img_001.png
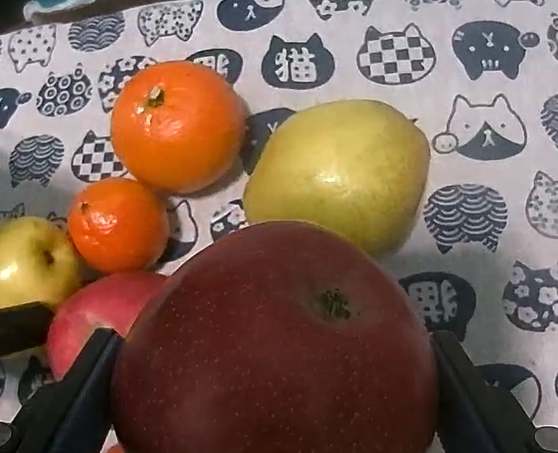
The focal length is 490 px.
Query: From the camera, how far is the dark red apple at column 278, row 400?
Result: about 7.5 cm
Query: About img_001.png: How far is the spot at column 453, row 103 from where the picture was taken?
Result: about 23.8 cm
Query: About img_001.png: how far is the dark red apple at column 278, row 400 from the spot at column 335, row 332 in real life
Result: about 1.5 cm
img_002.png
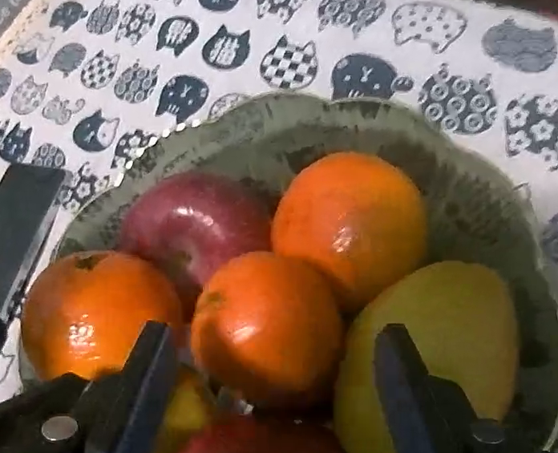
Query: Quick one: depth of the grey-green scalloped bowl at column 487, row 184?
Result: about 17.2 cm
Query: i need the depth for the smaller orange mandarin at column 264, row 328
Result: about 15.3 cm
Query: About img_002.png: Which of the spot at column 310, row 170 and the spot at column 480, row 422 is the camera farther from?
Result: the spot at column 310, row 170
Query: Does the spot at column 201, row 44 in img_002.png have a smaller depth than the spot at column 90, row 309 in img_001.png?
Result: no
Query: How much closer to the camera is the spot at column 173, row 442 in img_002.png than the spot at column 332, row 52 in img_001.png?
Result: 7.3 cm
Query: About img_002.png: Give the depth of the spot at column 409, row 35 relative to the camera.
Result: about 25.0 cm
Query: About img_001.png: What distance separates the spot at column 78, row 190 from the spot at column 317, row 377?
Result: about 22.4 cm
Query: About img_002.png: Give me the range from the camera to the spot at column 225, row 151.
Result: about 26.8 cm
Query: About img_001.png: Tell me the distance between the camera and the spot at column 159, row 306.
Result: about 9.4 cm
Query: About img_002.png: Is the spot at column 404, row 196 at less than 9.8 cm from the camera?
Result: no
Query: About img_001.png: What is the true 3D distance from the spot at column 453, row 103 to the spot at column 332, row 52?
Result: about 7.0 cm
